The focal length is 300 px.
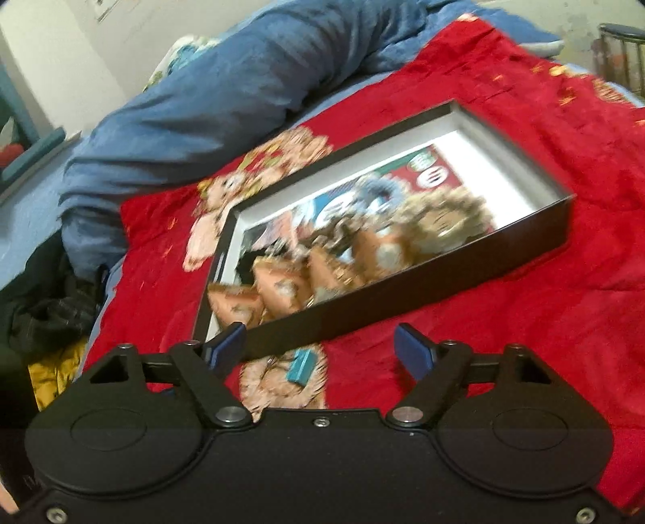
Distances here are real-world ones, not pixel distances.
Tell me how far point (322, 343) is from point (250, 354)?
65 millimetres

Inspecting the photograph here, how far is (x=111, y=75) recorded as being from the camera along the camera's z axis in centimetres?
106.0

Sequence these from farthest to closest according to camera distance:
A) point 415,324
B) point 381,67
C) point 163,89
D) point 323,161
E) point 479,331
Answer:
1. point 381,67
2. point 163,89
3. point 323,161
4. point 415,324
5. point 479,331

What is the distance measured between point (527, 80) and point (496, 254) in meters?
0.363

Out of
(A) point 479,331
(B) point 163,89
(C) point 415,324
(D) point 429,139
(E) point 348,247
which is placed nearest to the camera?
(A) point 479,331

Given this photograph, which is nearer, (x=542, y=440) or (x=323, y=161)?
(x=542, y=440)

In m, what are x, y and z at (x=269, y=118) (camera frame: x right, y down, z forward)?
(-0.125, -0.328, 0.674)

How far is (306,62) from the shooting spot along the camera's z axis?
61.7 centimetres

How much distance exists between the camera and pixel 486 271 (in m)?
0.179

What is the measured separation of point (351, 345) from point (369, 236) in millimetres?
79

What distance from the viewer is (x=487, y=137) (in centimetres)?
25.1

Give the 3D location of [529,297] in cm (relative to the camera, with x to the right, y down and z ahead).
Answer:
(13.6, 2.9, 16.0)

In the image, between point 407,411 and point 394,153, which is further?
point 394,153

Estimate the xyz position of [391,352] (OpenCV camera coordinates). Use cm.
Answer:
(4.7, 6.6, 18.9)

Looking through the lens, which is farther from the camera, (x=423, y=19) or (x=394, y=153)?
(x=423, y=19)

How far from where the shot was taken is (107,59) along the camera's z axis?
0.989 meters

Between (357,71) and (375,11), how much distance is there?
0.196 m

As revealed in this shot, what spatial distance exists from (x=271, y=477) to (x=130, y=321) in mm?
469

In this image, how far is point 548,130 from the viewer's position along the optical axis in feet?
0.777

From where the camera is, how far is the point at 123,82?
3.588ft

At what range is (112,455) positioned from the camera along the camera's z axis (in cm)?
3.5

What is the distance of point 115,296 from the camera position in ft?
1.650

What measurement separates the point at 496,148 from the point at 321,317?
224 millimetres
